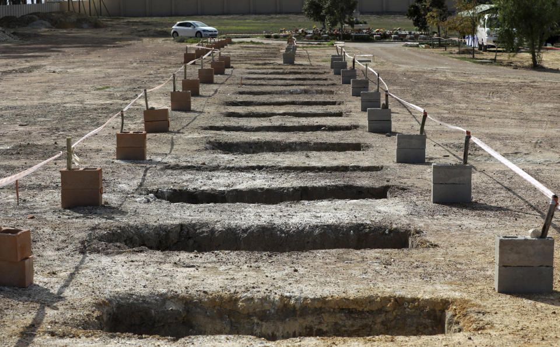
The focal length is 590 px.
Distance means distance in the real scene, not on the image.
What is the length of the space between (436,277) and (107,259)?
3.23 meters

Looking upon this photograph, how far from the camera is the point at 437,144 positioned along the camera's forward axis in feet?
39.0

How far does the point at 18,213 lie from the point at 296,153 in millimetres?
5250

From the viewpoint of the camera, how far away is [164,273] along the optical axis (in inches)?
220

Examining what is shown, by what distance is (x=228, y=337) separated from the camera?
443cm

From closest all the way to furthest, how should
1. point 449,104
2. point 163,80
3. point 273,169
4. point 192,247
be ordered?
point 192,247
point 273,169
point 449,104
point 163,80

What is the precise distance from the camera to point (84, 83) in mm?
21703

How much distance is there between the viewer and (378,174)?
953cm

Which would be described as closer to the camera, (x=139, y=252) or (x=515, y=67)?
(x=139, y=252)

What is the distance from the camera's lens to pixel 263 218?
722 centimetres

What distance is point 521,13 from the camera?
2830cm

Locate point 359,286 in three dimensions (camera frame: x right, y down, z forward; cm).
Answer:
(71, 101, 529)

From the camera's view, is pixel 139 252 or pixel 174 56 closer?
pixel 139 252

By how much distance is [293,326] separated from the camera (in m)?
5.00

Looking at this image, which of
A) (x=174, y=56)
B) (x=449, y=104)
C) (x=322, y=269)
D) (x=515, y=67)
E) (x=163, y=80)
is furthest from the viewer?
(x=174, y=56)

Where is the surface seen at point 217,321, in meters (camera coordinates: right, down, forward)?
(-0.53, 1.26, 5.05)

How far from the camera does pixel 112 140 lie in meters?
11.9

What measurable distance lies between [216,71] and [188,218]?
1826 cm

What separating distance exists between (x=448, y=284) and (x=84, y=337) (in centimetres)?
312

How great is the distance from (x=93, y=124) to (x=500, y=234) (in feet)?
32.3

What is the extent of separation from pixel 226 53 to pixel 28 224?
3001cm

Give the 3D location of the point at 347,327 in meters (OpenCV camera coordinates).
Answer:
(0.57, 1.31, 5.03)

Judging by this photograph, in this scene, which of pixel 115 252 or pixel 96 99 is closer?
pixel 115 252
